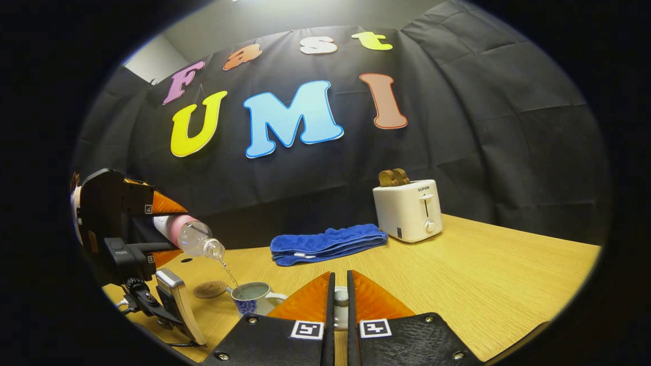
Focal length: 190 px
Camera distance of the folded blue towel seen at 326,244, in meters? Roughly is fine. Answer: 0.46 m
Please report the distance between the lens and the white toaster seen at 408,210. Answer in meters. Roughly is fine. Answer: 0.39 m
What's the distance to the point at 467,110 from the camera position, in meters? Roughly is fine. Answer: 0.52 m
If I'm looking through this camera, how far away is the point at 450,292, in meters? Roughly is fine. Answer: 0.15 m
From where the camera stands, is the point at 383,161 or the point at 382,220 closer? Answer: The point at 382,220
